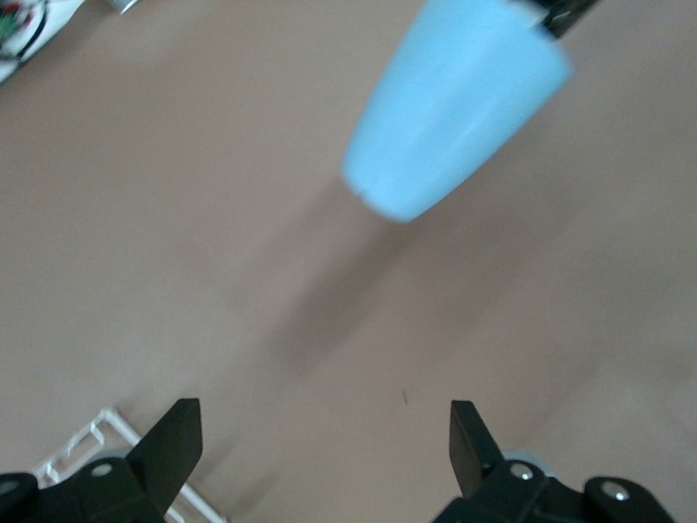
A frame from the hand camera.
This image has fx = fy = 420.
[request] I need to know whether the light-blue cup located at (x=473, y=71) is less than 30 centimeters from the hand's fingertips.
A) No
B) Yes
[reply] B
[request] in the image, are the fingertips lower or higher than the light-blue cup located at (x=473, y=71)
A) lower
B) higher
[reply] A
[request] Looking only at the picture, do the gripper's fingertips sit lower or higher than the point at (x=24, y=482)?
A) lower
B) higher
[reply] B
